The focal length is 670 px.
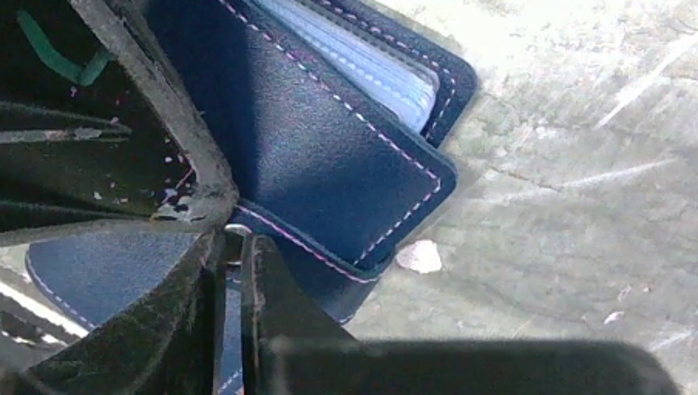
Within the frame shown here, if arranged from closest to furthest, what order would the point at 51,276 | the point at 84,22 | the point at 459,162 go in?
1. the point at 84,22
2. the point at 459,162
3. the point at 51,276

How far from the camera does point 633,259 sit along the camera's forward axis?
152mm

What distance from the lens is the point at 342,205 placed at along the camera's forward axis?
14.2 centimetres

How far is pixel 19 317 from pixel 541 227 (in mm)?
167

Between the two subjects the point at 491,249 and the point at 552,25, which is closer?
the point at 552,25

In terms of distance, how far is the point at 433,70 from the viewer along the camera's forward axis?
14.0 centimetres

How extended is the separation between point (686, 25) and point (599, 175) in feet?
0.11

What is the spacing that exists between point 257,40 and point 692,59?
81 millimetres

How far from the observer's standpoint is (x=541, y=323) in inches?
6.48

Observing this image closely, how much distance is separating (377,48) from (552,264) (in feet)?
0.20

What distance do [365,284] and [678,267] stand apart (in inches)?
2.56

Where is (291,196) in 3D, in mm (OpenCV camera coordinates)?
(-13, 0, 144)

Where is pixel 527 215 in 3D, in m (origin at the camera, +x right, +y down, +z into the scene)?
(0.038, 0.004, 0.153)

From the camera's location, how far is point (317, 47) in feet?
0.44

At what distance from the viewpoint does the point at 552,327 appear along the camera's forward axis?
164 millimetres

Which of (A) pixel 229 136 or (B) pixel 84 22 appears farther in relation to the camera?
(A) pixel 229 136

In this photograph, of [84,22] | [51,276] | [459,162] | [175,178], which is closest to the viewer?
[84,22]

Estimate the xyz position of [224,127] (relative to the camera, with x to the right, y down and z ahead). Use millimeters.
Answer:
(-27, -15, 141)

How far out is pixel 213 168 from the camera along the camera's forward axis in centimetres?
13.2

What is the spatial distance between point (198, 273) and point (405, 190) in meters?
0.05

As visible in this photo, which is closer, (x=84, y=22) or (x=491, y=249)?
(x=84, y=22)

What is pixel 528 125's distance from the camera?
0.14 metres

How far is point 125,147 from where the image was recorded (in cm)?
11.9
